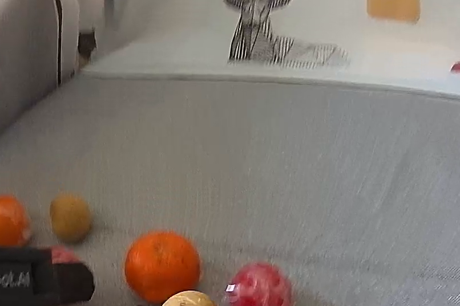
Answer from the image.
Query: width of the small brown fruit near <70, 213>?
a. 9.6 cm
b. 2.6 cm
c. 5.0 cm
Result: b.
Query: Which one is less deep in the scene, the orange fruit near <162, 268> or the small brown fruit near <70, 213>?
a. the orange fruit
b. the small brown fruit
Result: a.
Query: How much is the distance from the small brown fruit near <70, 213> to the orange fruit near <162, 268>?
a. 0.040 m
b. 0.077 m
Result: b.
